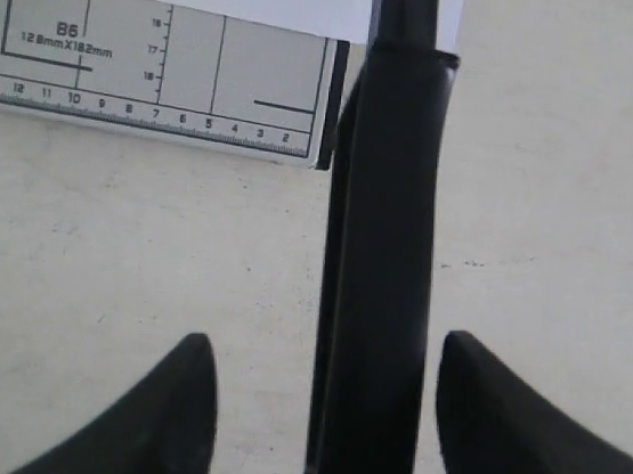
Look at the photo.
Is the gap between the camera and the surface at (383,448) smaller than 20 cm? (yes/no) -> yes
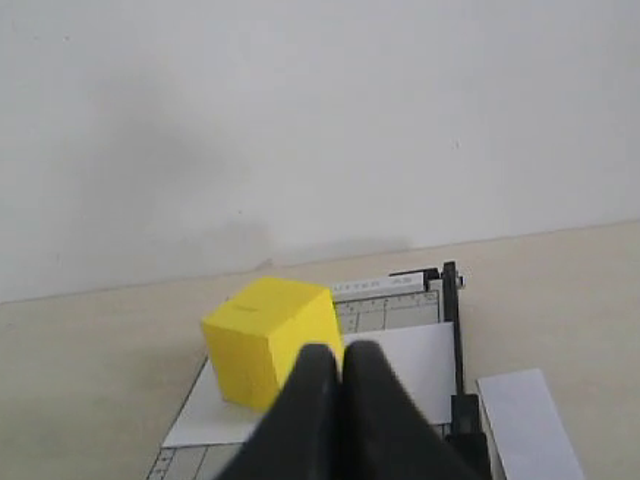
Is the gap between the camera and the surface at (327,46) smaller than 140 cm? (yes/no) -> yes
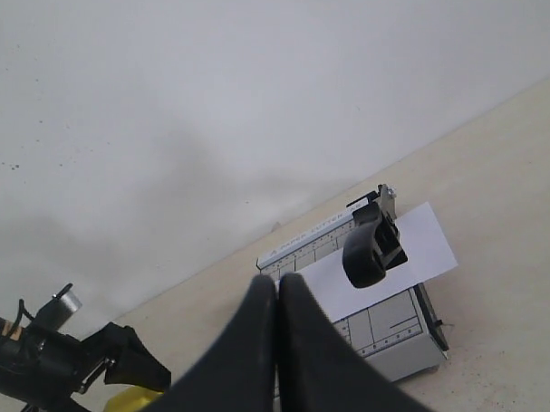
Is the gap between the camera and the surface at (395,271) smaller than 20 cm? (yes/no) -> no
